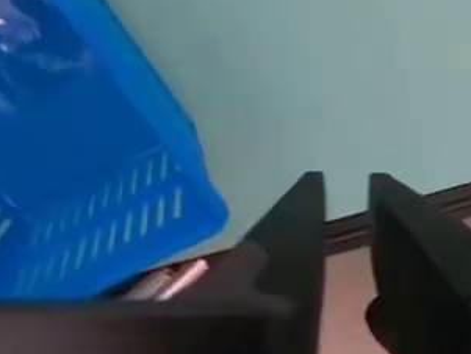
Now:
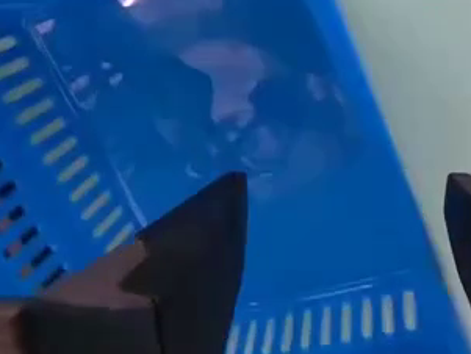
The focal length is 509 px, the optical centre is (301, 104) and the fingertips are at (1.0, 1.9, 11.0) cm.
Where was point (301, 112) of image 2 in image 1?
[54, 14]
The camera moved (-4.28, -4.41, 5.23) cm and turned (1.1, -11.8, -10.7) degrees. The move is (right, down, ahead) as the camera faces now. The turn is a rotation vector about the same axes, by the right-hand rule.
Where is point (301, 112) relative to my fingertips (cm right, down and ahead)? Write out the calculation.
Match in image 1: (54, 14)
Lens distortion: small
Corrected for the turn = (54, 14) rotated by (-1.1, 11.8, 10.7) degrees = (191, -2)
Shift in y = -2 - 112 = -114 px
Pixels from centre = -2 - 104 = -106 px
Depth = (focal length * move down - pixels from centre * move ahead) / shift = (509 * (-4.41) - (-106) * 5.23) / (-114) = (-2244.69 - (-554.38)) / (-114) = -1690.31 / (-114) = 14.8 cm
Right of the camera = (x - centre x) * depth / focal length = (301 - 301) * 14.8 / 509 = 0.0 cm
Down from the camera = (y - centre y) * depth / focal length = (112 - 104) * 14.8 / 509 = 0.2 cm
From the fingertips = (right, down, depth) - fingertips = (0.0, 0.2, 14.8) - (1.0, 1.9, 11.0) = (-1.0, -1.7, 3.8) cm
Between the fingers? no
